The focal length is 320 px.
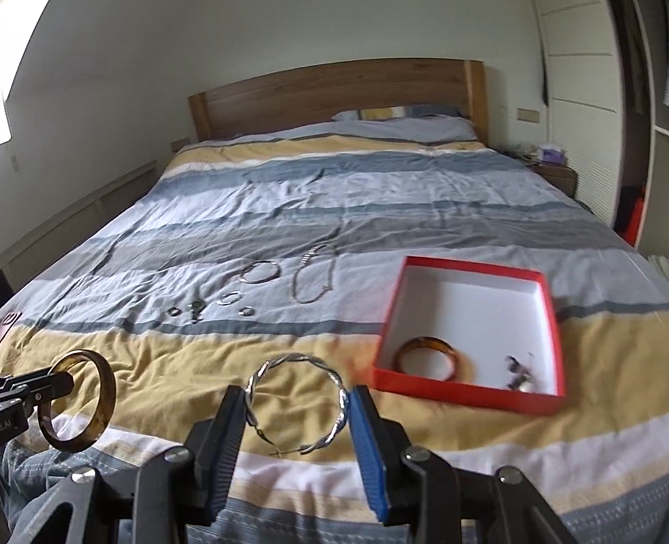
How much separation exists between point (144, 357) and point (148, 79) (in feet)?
7.584

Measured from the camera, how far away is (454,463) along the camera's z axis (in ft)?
0.701

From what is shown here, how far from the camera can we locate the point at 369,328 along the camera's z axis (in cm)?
39.6

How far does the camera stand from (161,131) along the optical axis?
195.8cm

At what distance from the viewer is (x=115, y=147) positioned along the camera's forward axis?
1.648m

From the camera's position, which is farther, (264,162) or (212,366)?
(264,162)

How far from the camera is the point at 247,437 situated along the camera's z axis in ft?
0.881

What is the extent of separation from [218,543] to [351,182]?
3.104ft

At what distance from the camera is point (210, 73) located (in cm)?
172.8

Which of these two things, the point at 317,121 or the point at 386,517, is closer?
the point at 386,517

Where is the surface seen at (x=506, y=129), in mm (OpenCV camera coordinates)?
(1137, -955, 1741)

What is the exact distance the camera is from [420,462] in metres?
0.073

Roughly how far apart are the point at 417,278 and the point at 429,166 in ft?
2.533

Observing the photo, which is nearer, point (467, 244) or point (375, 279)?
point (375, 279)

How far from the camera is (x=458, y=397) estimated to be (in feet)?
0.919

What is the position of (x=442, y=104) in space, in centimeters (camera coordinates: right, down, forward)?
(67.1, -101.4, 167.8)

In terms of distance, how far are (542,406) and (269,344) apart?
0.324 meters
